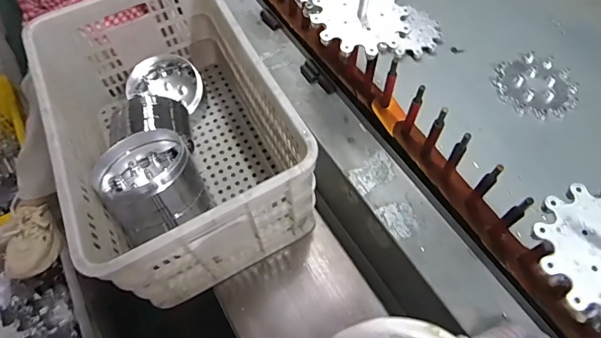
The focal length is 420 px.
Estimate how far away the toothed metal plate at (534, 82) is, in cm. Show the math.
Edges: (492, 86), (577, 86)
Real size ≈ 15.8 cm
Size in the image = 577 − 492 = 85 px
Distance from the camera = focal length × real size ÷ size in the image = 420 × 15.8 ÷ 85 = 78.1 cm
